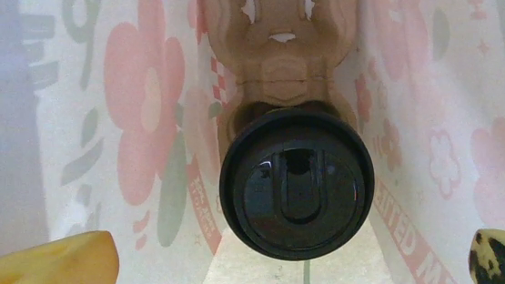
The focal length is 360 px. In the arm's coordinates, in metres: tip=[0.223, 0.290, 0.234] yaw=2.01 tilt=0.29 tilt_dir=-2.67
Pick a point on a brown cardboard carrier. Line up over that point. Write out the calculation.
Brown cardboard carrier: at (277, 8)
Spot straight below the gripper: (293, 155)
Offset right in the image ≈ -0.012 m
Offset up in the image ≈ 0.086 m
Image right, in the arm's axes = (cos(yaw), sin(yaw)) = (cos(2.01), sin(2.01)) = (-0.425, 0.905)
Image up, in the arm's axes = (-sin(yaw), cos(yaw)) = (-0.905, -0.425)
Move = offset right × image right + offset up × image up = -0.012 × (-0.425, 0.905) + 0.086 × (-0.905, -0.425) = (-0.073, -0.047) m
Target = tip + move = (0.223, 0.290) + (-0.073, -0.047) = (0.150, 0.243) m
Distance to move = √((-0.073)² + (-0.047)²) = 0.087 m
Lined up before the move (within 0.02 m)? 0.087 ≥ 0.02, so no
